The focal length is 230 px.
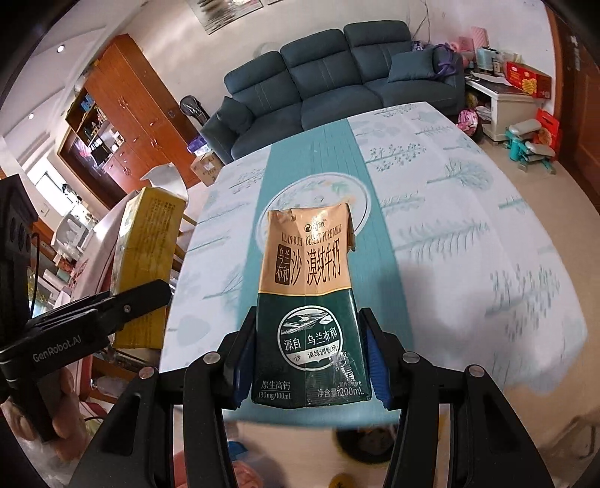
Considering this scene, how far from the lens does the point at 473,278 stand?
0.736 ft

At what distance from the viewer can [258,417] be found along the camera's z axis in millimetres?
225

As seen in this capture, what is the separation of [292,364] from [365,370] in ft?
0.103

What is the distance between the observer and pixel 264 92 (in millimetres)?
1848

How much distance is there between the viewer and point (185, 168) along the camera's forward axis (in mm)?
2591

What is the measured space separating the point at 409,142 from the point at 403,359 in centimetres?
47.7

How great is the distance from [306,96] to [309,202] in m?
2.052

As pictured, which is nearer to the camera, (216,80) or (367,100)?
(367,100)

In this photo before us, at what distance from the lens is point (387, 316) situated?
0.803 ft

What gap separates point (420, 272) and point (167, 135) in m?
3.065

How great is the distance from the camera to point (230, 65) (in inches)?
72.91

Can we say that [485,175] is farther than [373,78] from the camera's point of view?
No

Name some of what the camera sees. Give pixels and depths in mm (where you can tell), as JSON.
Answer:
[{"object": "box", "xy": [146, 262]}, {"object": "table", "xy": [468, 232], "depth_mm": 257}]

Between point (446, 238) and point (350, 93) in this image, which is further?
point (350, 93)

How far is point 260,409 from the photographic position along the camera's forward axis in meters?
0.230

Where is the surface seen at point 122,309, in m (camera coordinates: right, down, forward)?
(-0.125, 0.035, 0.114)

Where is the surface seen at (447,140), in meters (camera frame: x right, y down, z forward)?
(0.290, -0.242, 0.377)

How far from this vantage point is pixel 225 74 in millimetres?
1933
